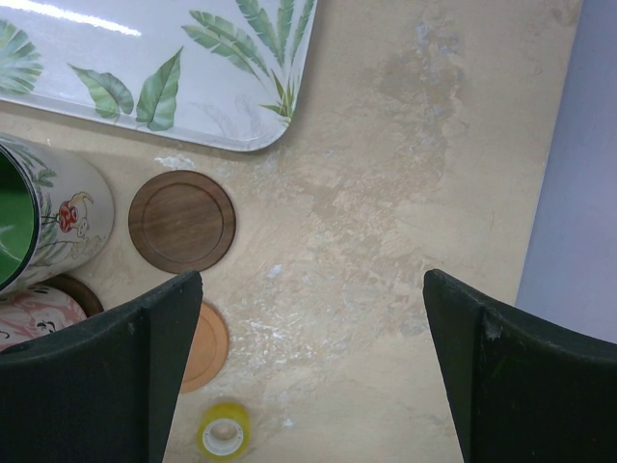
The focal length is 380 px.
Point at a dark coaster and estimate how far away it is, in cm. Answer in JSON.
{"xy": [180, 214], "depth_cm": 32.6}
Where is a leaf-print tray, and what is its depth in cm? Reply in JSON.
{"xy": [200, 71], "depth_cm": 31.7}
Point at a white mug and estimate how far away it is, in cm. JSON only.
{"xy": [56, 224], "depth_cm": 22.8}
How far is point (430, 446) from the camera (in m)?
0.389
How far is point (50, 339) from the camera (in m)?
0.083
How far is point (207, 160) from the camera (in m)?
0.330
